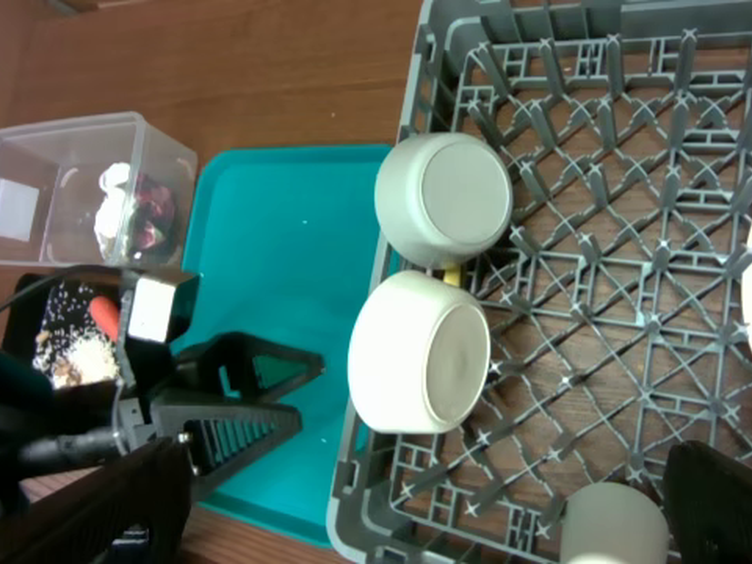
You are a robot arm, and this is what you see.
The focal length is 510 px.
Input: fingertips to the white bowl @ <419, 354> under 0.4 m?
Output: yes
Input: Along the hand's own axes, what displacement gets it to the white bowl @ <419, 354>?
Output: left by 0.006 m, down by 0.116 m, forward by 0.218 m
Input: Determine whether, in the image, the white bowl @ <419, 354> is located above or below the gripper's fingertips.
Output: above
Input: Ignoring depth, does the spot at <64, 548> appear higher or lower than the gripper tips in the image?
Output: lower
